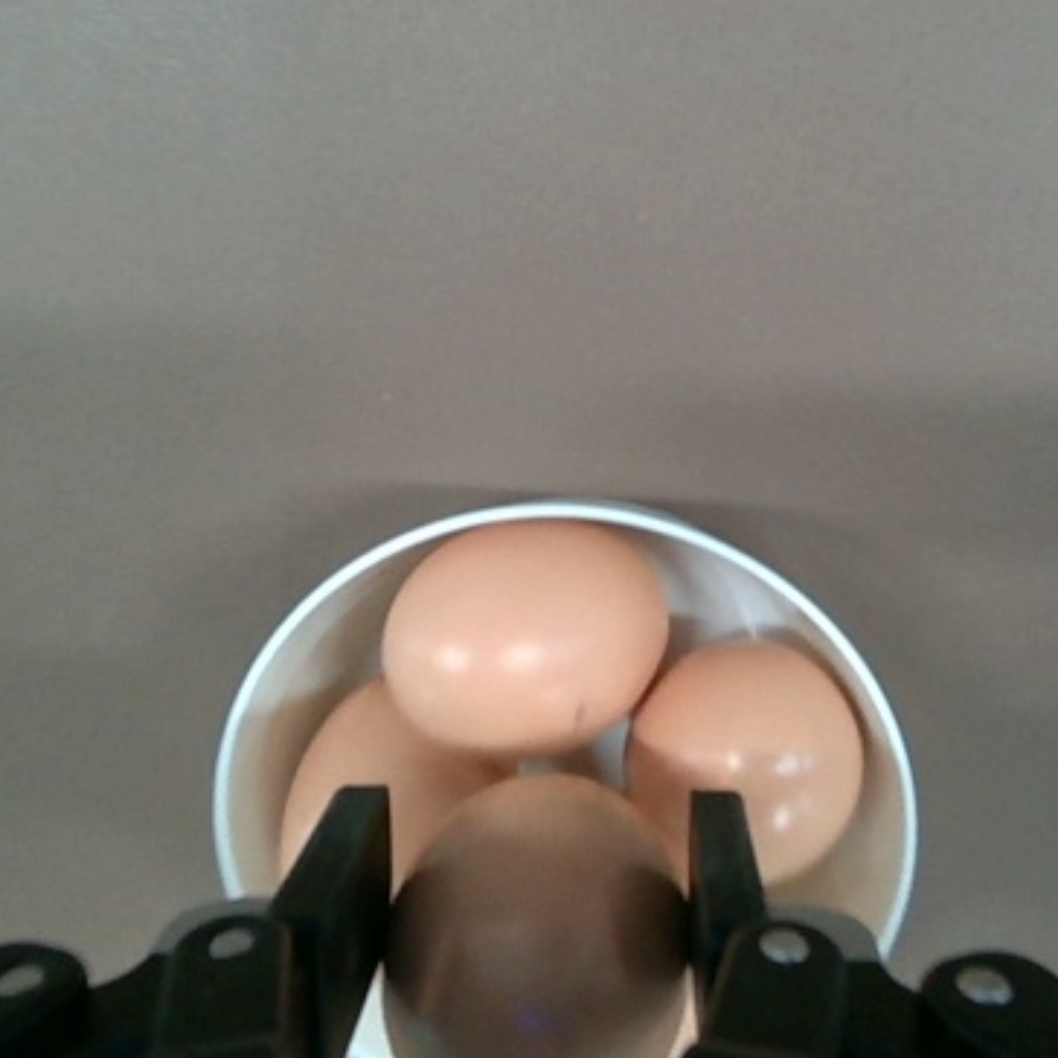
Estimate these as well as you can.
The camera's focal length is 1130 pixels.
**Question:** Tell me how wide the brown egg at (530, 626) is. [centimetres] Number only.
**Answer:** 4.8

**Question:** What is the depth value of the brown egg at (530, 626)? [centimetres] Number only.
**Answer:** 18.2

